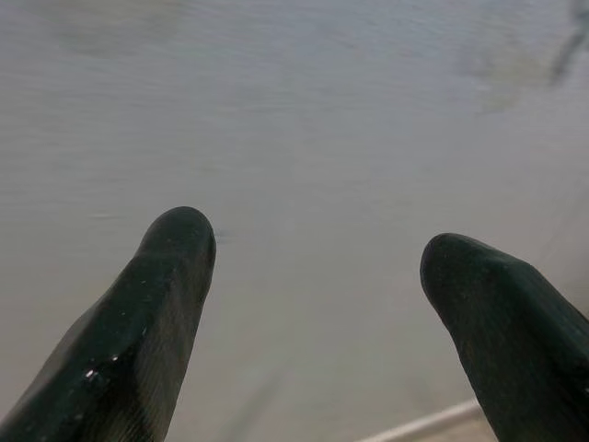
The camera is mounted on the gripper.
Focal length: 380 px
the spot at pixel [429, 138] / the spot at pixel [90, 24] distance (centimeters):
24.6
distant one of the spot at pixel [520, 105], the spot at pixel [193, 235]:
spot at pixel [520, 105]
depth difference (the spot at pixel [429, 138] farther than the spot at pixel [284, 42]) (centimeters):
8.5
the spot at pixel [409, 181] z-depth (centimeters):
32.6
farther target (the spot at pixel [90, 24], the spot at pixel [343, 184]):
spot at pixel [343, 184]
